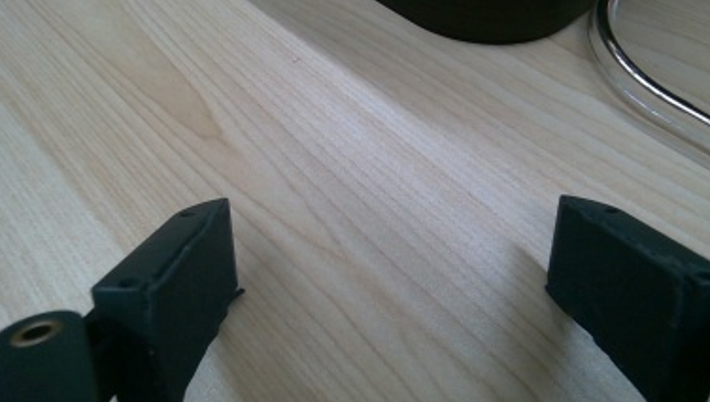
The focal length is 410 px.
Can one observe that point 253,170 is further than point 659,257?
Yes

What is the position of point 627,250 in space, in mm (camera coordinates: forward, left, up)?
(68, -45, -8)

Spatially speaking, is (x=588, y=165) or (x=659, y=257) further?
(x=588, y=165)

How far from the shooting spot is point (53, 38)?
143 mm

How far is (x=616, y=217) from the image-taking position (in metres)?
0.076

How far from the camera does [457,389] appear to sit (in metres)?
0.091

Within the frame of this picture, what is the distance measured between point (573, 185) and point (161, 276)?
0.347 feet

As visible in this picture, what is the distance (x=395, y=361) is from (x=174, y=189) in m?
0.074

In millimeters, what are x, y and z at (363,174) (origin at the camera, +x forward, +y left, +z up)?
(116, -2, 8)

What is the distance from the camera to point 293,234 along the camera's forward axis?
0.108 metres

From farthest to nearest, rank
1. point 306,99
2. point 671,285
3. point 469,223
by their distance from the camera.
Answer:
1. point 306,99
2. point 469,223
3. point 671,285

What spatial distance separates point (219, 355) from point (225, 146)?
0.058 m

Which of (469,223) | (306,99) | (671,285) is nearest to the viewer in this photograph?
(671,285)

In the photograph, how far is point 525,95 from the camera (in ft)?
0.425

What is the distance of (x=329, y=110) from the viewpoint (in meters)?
0.127

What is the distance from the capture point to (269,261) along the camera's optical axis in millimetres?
104

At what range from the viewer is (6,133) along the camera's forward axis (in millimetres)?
123

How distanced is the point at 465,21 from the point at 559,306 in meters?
0.093

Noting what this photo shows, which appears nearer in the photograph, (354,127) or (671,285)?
(671,285)

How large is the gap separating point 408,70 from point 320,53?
0.031 metres

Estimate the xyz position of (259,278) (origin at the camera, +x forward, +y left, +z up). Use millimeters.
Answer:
(102, 24, -19)

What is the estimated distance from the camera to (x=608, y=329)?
2.87 inches
